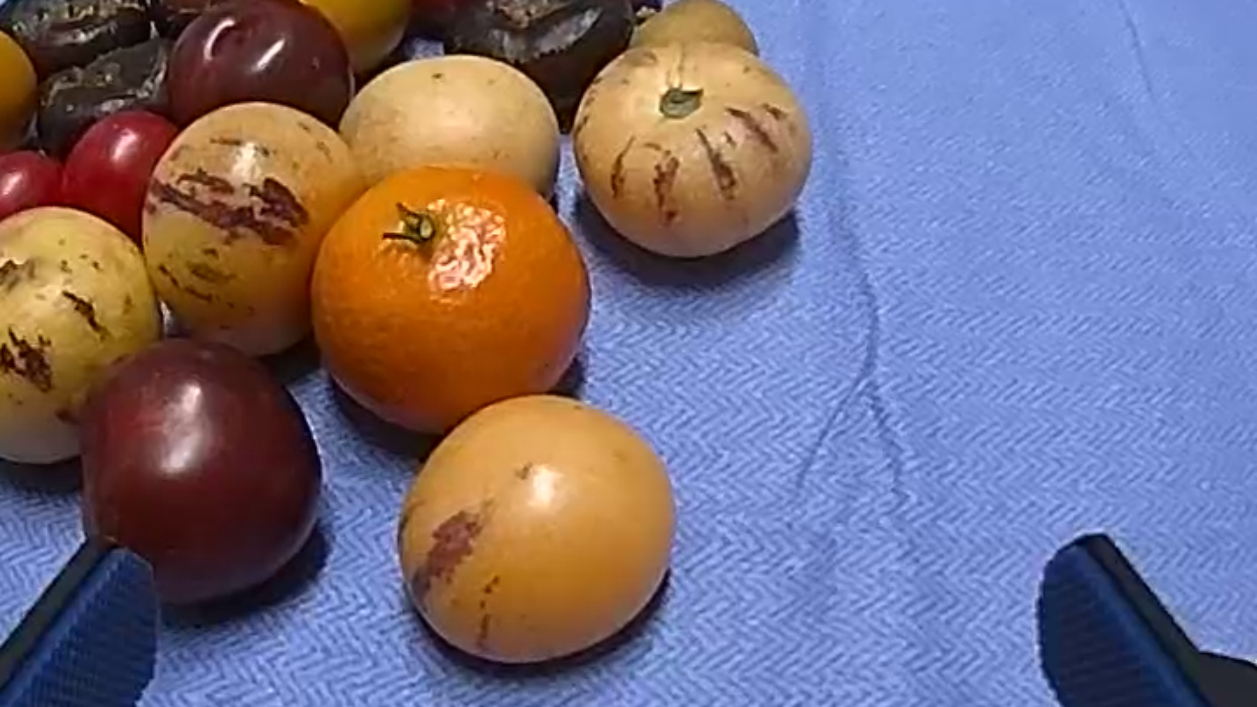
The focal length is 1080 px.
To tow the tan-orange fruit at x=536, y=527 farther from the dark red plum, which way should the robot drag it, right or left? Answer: right
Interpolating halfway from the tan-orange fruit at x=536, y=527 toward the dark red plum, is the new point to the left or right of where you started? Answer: left
